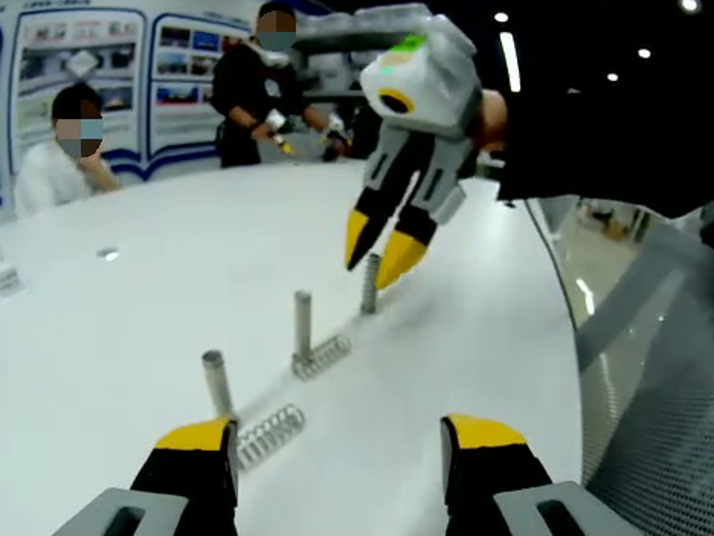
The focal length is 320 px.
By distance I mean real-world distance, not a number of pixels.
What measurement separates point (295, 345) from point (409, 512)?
0.142 metres

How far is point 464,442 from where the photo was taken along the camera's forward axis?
0.085m

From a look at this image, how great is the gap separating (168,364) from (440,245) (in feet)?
1.417

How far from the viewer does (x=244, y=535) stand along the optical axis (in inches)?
4.30

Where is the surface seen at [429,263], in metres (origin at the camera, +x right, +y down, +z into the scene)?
(0.101, -0.006, 0.441)

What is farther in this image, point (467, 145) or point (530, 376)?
point (530, 376)

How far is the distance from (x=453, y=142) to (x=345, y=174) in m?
0.979

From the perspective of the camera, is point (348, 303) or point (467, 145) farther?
point (348, 303)

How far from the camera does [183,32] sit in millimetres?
1614

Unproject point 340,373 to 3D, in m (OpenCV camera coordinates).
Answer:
(-0.011, 0.078, 0.231)

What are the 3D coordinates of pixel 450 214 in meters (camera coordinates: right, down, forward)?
(0.069, -0.039, 0.229)

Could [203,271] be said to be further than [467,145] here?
Yes

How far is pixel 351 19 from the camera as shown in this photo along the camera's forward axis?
2.083m

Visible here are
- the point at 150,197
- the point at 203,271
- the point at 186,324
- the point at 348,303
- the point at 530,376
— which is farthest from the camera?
the point at 150,197

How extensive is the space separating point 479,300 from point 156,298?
357 mm

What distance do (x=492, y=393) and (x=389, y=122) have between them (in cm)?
22.9

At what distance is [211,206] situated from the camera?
2.082ft

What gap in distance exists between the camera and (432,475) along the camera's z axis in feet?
0.506

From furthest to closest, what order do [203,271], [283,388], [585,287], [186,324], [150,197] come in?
[585,287]
[150,197]
[203,271]
[186,324]
[283,388]

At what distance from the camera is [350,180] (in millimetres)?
1030

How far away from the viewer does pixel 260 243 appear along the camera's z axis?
1.496ft

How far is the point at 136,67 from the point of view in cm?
144.2

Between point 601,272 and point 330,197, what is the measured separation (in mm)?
2854
